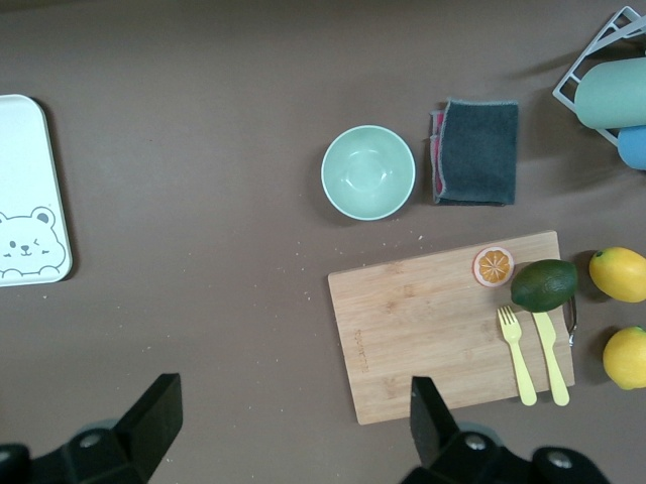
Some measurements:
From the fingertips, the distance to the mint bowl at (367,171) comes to 41 cm.
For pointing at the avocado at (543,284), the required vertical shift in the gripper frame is down.
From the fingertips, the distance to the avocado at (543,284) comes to 44 cm.
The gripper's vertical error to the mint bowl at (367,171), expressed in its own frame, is 11 cm up.
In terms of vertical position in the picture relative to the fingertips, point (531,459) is further down.
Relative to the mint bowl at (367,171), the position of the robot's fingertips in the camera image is lower.
